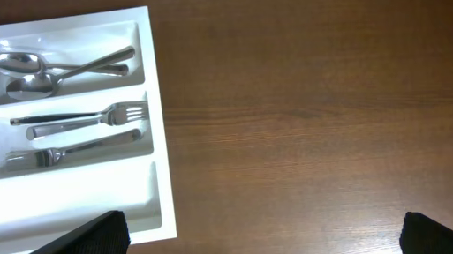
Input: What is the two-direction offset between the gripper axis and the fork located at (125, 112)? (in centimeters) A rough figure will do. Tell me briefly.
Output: The gripper should go 21cm to the left and 10cm down.
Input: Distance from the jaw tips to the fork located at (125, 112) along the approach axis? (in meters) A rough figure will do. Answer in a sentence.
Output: To be level with the fork located at (125, 112), the gripper must still advance 0.33m.
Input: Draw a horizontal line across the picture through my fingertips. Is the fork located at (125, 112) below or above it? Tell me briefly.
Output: The fork located at (125, 112) appears above the fingertips in the picture.
